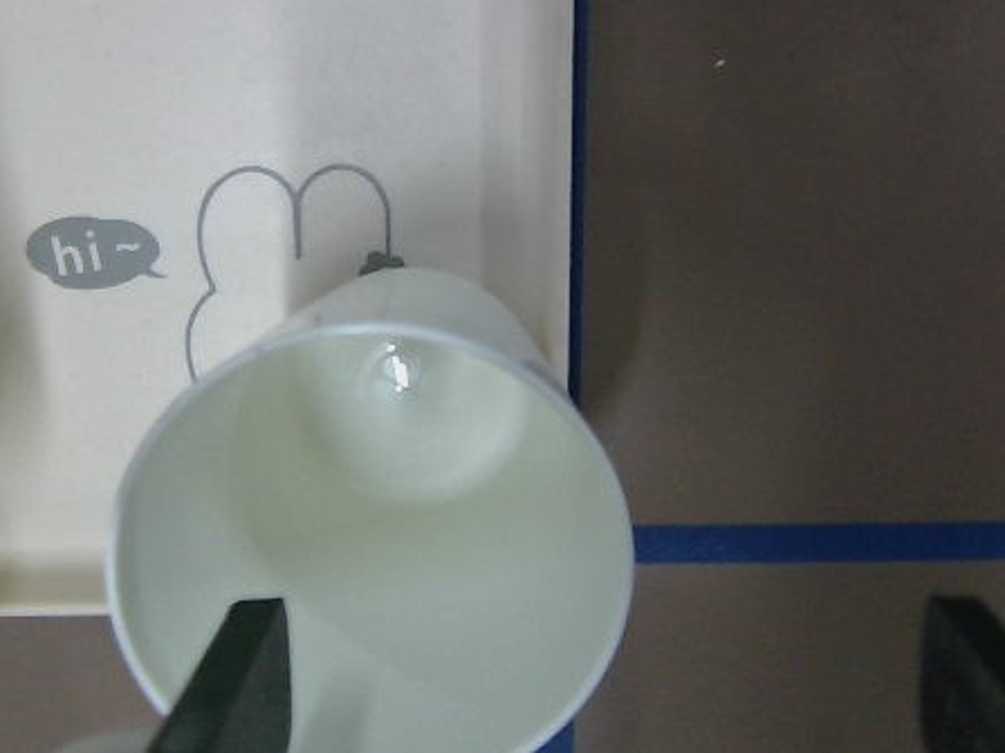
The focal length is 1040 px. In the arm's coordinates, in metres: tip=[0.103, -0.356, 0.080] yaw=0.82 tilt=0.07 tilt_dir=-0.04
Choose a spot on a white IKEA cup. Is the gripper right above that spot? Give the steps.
White IKEA cup: pixel (386, 467)
Going straight down, the gripper lands at: (615, 619)
Offset right in the image ≈ -0.044 m
Offset up in the image ≈ -0.006 m (measured parallel to the ground, though from here the point appears above the landing spot)
Image right, in the arm's axes = (cos(yaw), sin(yaw)) = (cos(0.82), sin(0.82)) = (0.682, 0.731)
Image up, in the arm's axes = (-sin(yaw), cos(yaw)) = (-0.731, 0.682)
Move = offset right · image right + offset up · image up = -0.044 · (0.682, 0.731) + (-0.006) · (-0.731, 0.682) = (-0.026, -0.036) m
New position = tip + move = (0.103, -0.356) + (-0.026, -0.036) = (0.077, -0.392) m
Distance to move = √((-0.026)² + (-0.036)²) = 0.044 m
Lined up (within 0.02 m)? 0.044 ≥ 0.02, so no
